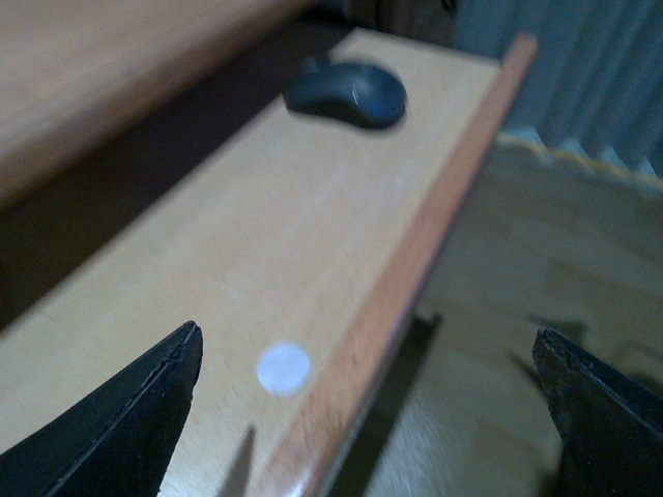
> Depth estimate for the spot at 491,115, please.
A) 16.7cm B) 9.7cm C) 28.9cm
C) 28.9cm
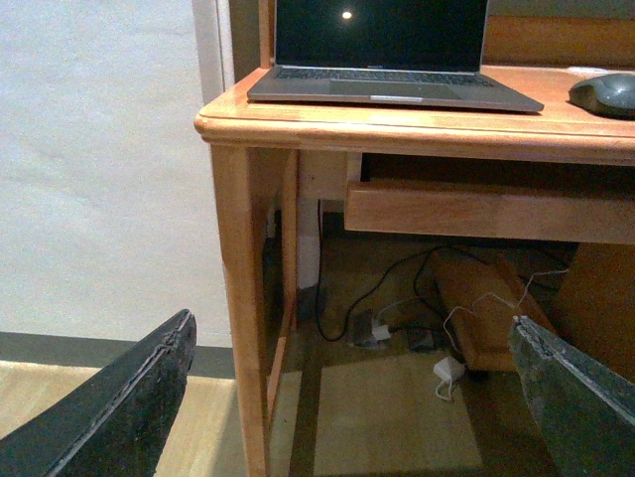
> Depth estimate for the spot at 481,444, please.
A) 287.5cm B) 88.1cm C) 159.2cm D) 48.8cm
B) 88.1cm
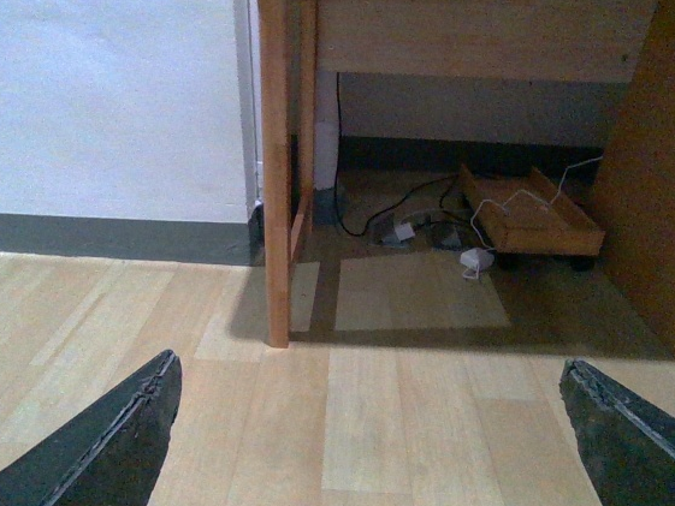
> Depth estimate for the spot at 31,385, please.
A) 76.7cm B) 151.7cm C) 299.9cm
A) 76.7cm
